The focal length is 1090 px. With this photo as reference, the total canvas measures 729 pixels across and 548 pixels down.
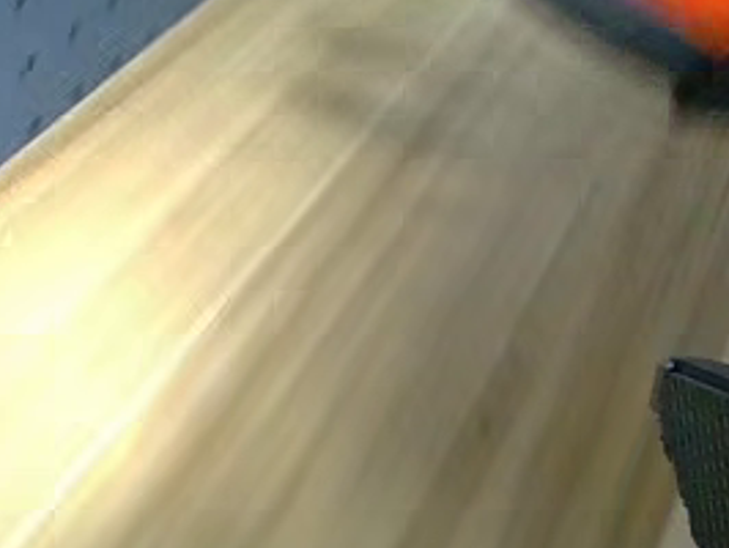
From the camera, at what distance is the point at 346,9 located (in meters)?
0.448

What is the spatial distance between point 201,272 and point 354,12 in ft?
0.550

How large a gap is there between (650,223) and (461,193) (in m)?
0.062

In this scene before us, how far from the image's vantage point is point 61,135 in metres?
0.364

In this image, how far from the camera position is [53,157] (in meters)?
0.355

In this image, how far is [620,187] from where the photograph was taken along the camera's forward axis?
0.382 meters

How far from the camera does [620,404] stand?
1.014 ft

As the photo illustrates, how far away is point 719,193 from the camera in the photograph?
1.263 feet

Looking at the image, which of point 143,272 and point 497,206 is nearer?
point 143,272

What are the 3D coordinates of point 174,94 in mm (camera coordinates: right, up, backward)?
(-69, 65, -390)

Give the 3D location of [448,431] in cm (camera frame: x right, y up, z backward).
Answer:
(2.2, -4.2, -29.5)

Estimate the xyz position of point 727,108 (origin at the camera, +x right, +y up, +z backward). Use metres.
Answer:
(0.083, 0.038, -0.262)

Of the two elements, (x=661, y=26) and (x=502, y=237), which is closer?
(x=661, y=26)

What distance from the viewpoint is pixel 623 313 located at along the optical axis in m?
0.336

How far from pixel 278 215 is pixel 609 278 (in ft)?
0.345

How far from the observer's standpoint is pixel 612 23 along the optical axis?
266 millimetres

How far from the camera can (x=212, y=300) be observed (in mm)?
318

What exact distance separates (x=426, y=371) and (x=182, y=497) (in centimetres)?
8.0

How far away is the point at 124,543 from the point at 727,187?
0.243m

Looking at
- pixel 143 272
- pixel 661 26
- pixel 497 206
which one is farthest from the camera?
pixel 497 206

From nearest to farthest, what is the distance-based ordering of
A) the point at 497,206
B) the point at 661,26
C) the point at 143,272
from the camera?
the point at 661,26, the point at 143,272, the point at 497,206

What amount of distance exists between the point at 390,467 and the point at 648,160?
169mm
